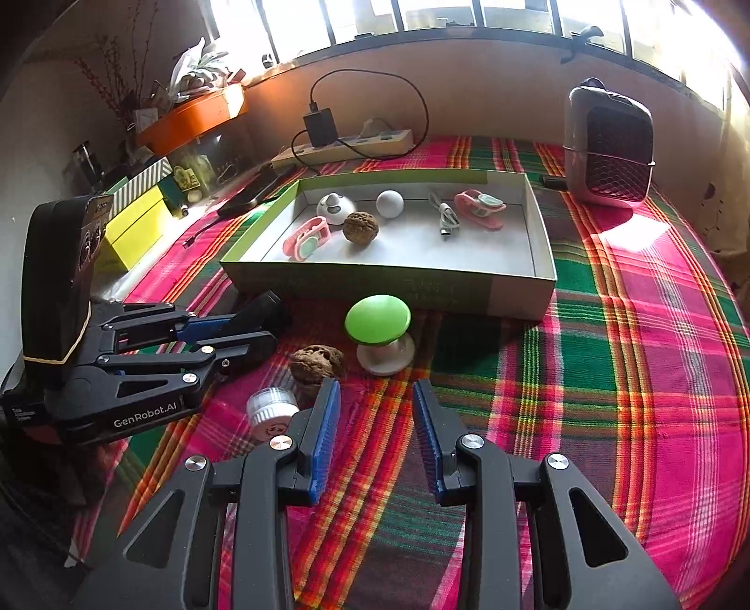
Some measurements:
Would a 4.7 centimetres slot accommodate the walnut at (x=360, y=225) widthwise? Yes.
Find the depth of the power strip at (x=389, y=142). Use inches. ~15.2 inches.
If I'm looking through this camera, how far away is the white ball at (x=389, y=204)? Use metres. ~0.246 metres.
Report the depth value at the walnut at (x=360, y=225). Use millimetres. ~225 millimetres.
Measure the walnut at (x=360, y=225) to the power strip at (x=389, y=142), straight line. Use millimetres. ~252 millimetres.
